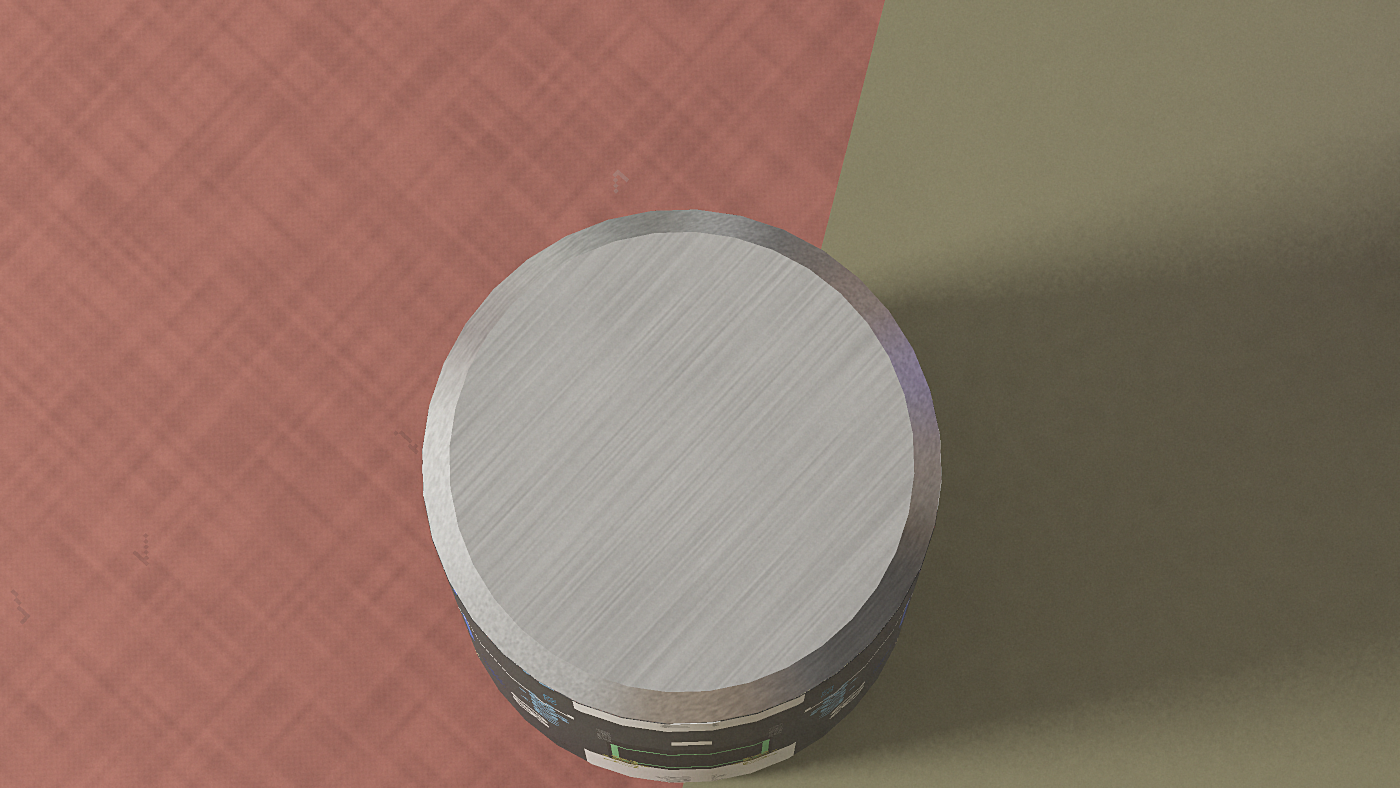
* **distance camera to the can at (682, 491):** 75.8 centimetres.
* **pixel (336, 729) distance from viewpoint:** 86.4 centimetres.
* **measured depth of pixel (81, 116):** 88.0 centimetres.
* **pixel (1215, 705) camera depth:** 86.4 centimetres.
